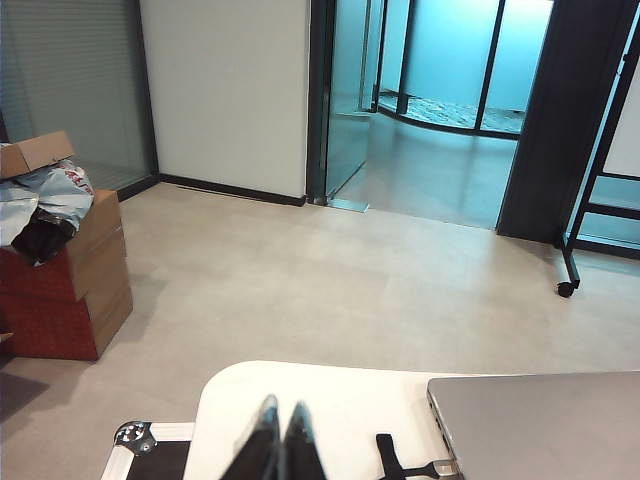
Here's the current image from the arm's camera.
> What is the distance between the camera and point [443, 414]?
Approximately 1.3 ft
> What is the distance between the camera and the wheeled stand located at [567, 288]?
Approximately 6.1 ft
> What is the distance between the camera and the strap located at [389, 455]?
Approximately 1.2 ft
